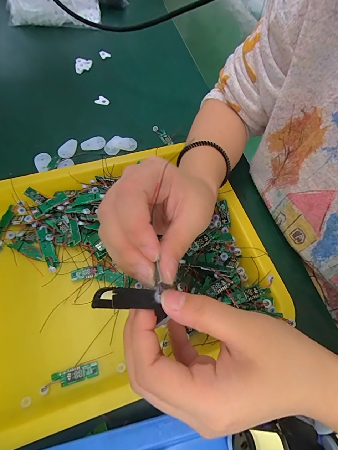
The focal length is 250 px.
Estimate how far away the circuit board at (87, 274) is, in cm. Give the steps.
Endpoints: (70, 276), (103, 270)
Real size ≈ 3.7 cm
Apparent size = √((103 - 70)² + (276 - 270)²) = 34 px
Depth = focal length × real size / apparent size = 250 × 3.7 / 34 = 27.2 cm
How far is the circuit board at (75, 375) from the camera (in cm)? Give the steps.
Endpoints: (52, 381), (98, 366)
Real size ≈ 4.6 cm
Apparent size = √((98 - 52)² + (381 - 366)²) = 48 px
Depth = focal length × real size / apparent size = 250 × 4.6 / 48 = 24.0 cm
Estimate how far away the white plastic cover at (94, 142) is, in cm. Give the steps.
Endpoints: (80, 146), (105, 141)
Real size ≈ 3.8 cm
Apparent size = √((105 - 80)² + (146 - 141)²) = 25 px
Depth = focal length × real size / apparent size = 250 × 3.8 / 25 = 38.0 cm
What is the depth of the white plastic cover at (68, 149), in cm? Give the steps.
Endpoints: (60, 157), (77, 141)
Real size ≈ 3.4 cm
Apparent size = √((77 - 60)² + (157 - 141)²) = 23 px
Depth = focal length × real size / apparent size = 250 × 3.4 / 23 = 37.0 cm
